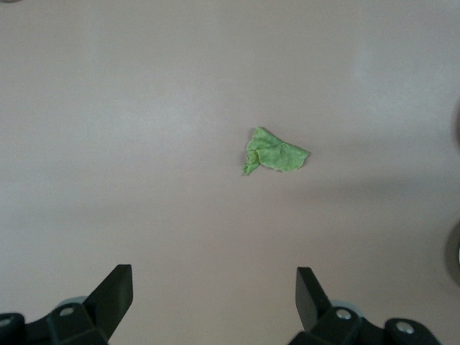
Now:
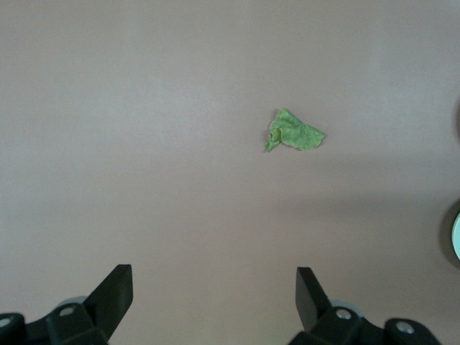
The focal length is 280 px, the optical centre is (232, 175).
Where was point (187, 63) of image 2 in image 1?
[152, 84]
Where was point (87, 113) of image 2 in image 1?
[51, 144]
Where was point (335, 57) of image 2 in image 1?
[314, 66]
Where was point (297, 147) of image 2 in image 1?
[278, 169]
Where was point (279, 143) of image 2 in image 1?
[258, 165]
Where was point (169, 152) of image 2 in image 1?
[141, 180]
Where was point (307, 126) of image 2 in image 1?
[287, 145]
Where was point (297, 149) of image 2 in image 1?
[278, 171]
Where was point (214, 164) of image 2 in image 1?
[190, 192]
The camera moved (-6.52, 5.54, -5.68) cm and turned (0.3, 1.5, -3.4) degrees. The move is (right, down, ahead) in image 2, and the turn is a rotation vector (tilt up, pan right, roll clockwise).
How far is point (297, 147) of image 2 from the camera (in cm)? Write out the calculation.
Same point in image 1: (278, 169)
Lens distortion: small
Corrected for the turn = (278, 169) rotated by (-0.3, -1.5, 3.4) degrees = (271, 173)
Disparity in x = 271 − 297 = -26 px
Pixels from centre = 271 − 232 = 39 px
Depth = (focal length × move right − pixels from centre × move ahead) ÷ disparity = (280 × (-6.52) − 39 × (-5.68)) ÷ (-26) = (-1825.6 − (-221.52)) ÷ (-26) = -1604.08 ÷ (-26) = 61.7 cm
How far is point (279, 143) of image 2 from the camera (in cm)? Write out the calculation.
Same point in image 1: (258, 165)
Lens distortion: small
Corrected for the turn = (258, 165) rotated by (-0.3, -1.5, 3.4) degrees = (251, 168)
Disparity in x = 251 − 279 = -28 px
Pixels from centre = 251 − 232 = 19 px
Depth = (focal length × move right − pixels from centre × move ahead) ÷ disparity = (280 × (-6.52) − 19 × (-5.68)) ÷ (-28) = (-1825.6 − (-107.92)) ÷ (-28) = -1717.68 ÷ (-28) = 61.3 cm
